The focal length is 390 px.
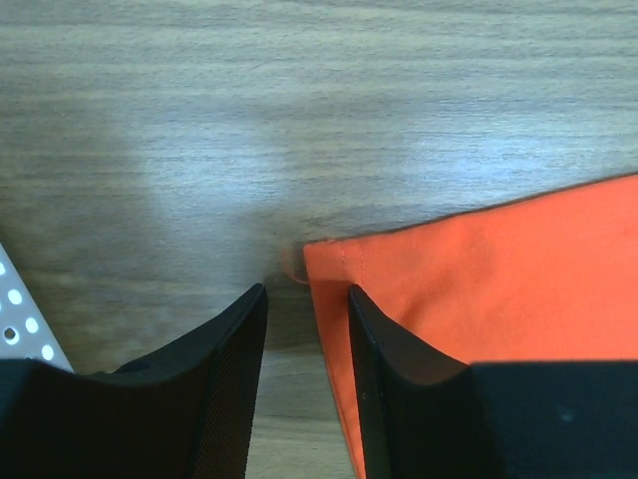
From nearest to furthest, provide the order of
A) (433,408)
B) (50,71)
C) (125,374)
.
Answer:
(433,408) → (125,374) → (50,71)

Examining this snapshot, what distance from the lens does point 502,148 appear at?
14.6 centimetres

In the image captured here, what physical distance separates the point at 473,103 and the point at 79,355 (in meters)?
0.183

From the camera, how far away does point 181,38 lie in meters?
0.135

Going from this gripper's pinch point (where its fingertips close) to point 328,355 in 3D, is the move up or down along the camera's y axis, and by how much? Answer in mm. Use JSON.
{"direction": "down", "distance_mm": 29}

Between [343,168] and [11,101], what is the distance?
0.397 feet

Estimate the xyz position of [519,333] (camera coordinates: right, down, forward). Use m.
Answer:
(0.082, 0.037, 0.160)

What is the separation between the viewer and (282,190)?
147 mm

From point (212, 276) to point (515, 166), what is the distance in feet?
0.407

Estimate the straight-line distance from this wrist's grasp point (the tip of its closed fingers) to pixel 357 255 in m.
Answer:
0.023

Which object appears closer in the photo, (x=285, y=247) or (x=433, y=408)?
(x=433, y=408)

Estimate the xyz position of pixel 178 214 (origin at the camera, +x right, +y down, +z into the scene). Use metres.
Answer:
(-0.054, -0.012, 0.147)

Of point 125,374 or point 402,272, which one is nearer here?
point 125,374

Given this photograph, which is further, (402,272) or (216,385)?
(402,272)

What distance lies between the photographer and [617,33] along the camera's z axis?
5.46 inches

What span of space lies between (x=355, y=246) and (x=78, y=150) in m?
0.109

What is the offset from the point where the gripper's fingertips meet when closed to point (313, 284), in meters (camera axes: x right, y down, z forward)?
(0.002, -0.001, 0.004)

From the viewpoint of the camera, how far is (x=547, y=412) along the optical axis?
0.031m

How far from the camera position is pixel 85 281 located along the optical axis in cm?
15.2

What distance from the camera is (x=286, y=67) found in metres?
0.138

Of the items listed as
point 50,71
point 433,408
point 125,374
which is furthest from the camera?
point 50,71

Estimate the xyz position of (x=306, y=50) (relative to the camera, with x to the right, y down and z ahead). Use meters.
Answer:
(-0.005, -0.069, 0.137)

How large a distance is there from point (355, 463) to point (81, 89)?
18.6cm

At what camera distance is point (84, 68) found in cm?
13.6

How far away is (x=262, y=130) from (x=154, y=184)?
4.5 cm

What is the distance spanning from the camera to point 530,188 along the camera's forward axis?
149 mm

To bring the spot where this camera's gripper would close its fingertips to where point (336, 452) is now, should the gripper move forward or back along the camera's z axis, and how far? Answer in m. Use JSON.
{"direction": "forward", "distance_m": 0.021}
